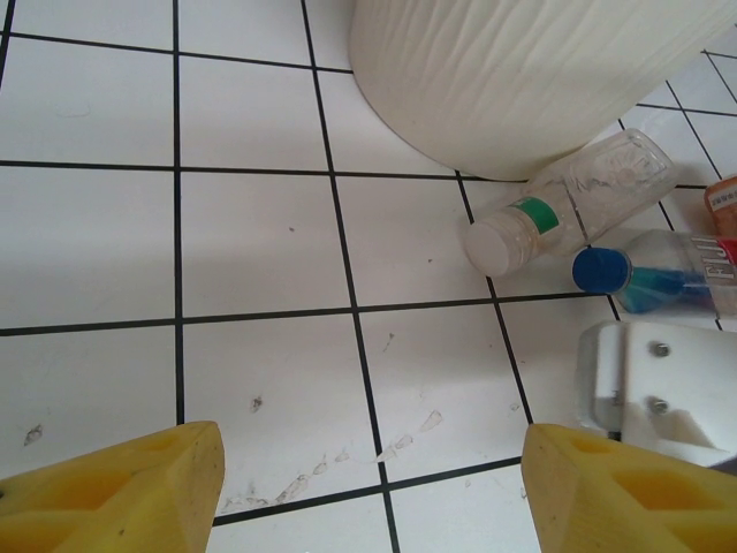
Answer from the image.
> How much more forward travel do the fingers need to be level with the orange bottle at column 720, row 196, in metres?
The fingertips would draw even with the orange bottle at column 720, row 196 after a forward move of 0.305 metres.
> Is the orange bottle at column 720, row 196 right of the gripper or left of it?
Horizontally, the orange bottle at column 720, row 196 is offset from the gripper to the right.
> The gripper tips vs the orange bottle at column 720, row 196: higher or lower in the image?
In the image, the gripper tips appear lower than the orange bottle at column 720, row 196.
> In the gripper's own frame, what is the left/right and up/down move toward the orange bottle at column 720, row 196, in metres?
Aligning the claw with the orange bottle at column 720, row 196 in the tool frame takes 0.296 metres to the right and 0.034 metres down.
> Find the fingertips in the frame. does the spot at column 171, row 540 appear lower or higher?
The spot at column 171, row 540 is lower in the frame.
